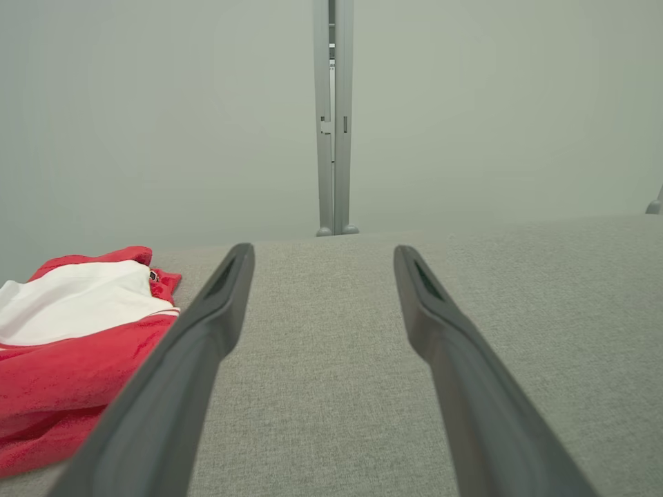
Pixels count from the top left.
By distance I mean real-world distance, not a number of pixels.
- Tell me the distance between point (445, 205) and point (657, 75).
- The straight-line distance between point (445, 205) and point (657, 75) is 60.1 cm.
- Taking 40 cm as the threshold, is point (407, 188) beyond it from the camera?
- Yes
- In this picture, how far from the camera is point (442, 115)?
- From the viewpoint of this photo, point (442, 115) is 76.5 cm away.
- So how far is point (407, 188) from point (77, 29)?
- The segment joining point (407, 188) and point (77, 29) has a length of 74.8 cm.
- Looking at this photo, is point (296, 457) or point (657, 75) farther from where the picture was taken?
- Given point (296, 457) and point (657, 75), the farther one from the lens is point (657, 75).
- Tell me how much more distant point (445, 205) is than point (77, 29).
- The depth offset of point (445, 205) relative to point (77, 29) is 31.5 cm.
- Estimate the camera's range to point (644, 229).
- Point (644, 229) has a depth from the camera of 51.4 cm.
